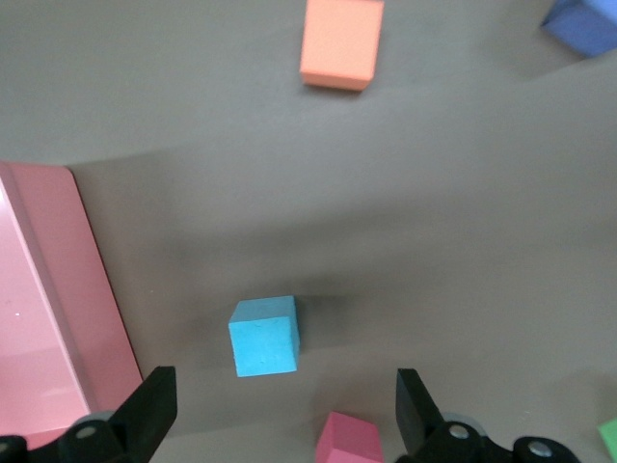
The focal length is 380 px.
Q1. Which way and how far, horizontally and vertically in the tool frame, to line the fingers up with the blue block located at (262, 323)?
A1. Left: 4cm, then down: 4cm.

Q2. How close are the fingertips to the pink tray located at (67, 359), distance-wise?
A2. 26cm.

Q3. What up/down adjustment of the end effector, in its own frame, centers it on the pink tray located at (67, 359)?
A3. Down: 6cm.

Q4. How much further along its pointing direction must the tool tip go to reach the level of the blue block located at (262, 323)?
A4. 19cm.

